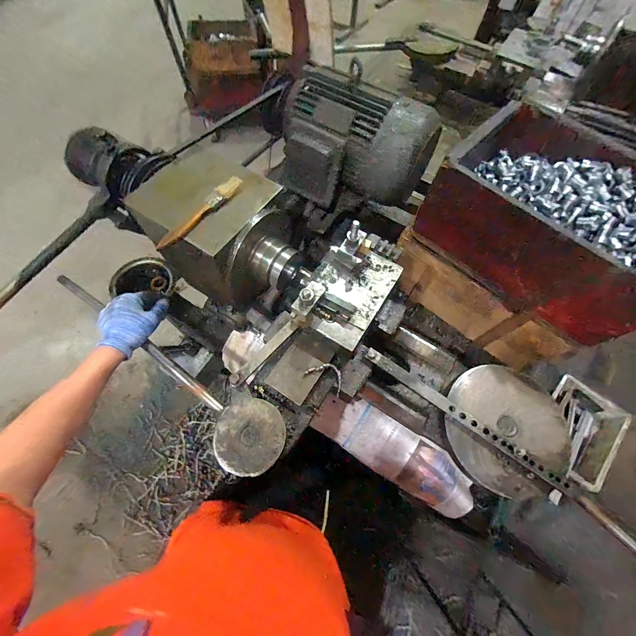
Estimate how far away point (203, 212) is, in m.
0.391
